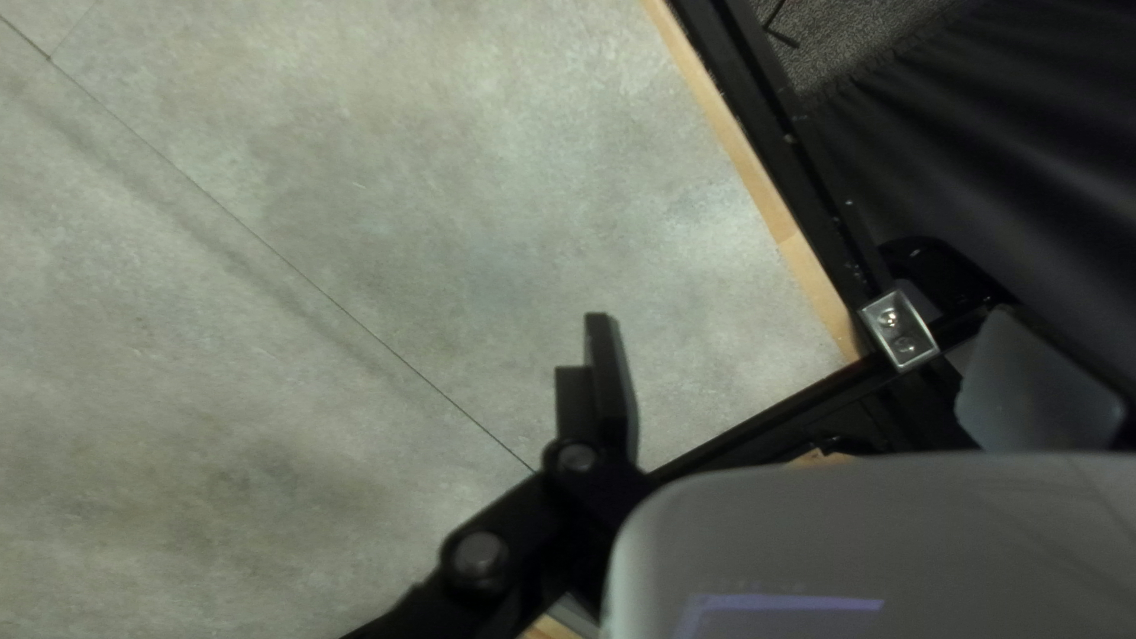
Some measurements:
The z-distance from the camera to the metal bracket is 28 centimeters.
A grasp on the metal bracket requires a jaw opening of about 2 centimeters.
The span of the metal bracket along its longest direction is 3 centimeters.
